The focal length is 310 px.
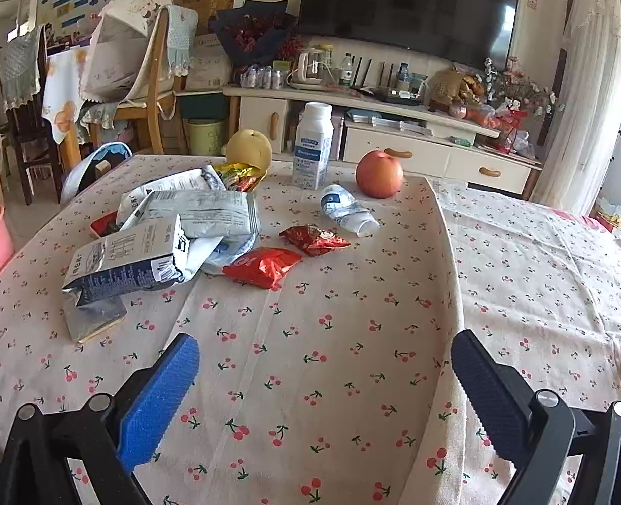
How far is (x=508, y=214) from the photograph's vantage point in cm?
49.8

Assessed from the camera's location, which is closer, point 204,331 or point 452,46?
point 204,331

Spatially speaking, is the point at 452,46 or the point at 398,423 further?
the point at 452,46

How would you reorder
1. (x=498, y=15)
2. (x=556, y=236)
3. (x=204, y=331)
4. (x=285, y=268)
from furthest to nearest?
(x=498, y=15), (x=556, y=236), (x=285, y=268), (x=204, y=331)

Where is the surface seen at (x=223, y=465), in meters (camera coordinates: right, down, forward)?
(-0.059, 0.139, 0.163)

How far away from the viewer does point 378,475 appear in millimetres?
165

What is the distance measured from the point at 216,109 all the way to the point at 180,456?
1656 millimetres

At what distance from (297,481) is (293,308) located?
0.16 metres

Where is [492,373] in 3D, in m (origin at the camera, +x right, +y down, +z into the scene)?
(0.052, 0.036, 0.074)

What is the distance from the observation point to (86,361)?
0.667ft

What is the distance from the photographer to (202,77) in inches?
56.42

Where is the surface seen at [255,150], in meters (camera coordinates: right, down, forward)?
(-0.088, -0.163, 0.473)

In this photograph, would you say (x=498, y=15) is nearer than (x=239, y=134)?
No

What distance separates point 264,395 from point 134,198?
278 millimetres

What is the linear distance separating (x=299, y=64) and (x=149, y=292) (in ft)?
4.56

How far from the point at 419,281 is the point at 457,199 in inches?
10.62

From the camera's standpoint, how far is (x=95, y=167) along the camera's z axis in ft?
1.78

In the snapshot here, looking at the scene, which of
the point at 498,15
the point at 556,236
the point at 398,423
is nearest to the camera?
the point at 398,423

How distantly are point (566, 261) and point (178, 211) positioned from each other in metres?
0.57

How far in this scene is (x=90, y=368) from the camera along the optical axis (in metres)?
0.20

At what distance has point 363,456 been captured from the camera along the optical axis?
177 millimetres

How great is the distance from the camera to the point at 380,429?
0.19 m

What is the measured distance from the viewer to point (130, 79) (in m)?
1.15
